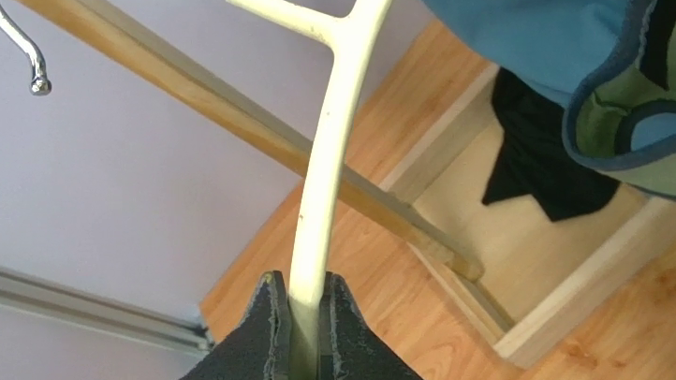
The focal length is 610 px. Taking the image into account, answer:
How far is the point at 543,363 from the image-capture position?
1.762ft

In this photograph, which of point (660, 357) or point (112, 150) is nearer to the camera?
point (660, 357)

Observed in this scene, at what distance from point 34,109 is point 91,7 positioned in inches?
12.85

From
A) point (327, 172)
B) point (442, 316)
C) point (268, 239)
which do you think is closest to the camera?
point (327, 172)

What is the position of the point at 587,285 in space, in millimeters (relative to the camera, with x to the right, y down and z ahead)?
(202, 78, 498)

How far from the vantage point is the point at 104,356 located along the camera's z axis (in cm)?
72.3

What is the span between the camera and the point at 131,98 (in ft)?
2.124

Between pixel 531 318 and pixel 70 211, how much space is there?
0.505 metres

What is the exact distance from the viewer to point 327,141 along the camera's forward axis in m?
0.124

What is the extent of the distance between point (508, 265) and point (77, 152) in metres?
0.466

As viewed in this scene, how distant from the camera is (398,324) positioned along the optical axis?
64.4 cm

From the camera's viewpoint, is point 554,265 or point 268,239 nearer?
point 554,265

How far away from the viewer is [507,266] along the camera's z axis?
23.22 inches

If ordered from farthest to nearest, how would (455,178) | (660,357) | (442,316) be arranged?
1. (455,178)
2. (442,316)
3. (660,357)

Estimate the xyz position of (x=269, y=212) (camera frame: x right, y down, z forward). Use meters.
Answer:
(-0.095, 0.032, 0.832)

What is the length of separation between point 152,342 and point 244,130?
1.659 ft

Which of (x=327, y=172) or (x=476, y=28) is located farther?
(x=476, y=28)

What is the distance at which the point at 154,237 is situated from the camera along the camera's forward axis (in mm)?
758

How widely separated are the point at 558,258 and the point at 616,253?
0.251ft

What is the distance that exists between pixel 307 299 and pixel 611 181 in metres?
0.500

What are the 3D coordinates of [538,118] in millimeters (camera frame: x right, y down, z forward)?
(183, -65, 568)

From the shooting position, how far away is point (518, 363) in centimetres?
52.8

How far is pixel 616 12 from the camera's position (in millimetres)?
481
